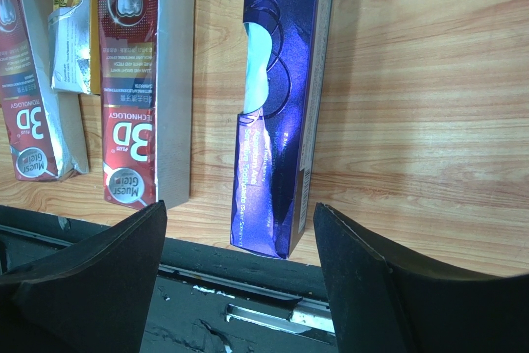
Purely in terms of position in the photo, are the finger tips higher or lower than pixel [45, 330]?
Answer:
In the photo, the finger tips appear higher than pixel [45, 330].
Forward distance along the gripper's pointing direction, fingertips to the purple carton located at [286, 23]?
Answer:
The remaining forward travel before the fingers are even with the purple carton located at [286, 23] is 8.0 cm.
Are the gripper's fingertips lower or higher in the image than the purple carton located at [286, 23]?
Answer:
The gripper's fingertips are lower in the image.
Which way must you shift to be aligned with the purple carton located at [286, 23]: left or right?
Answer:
Measured against the claw, the purple carton located at [286, 23] lies right.
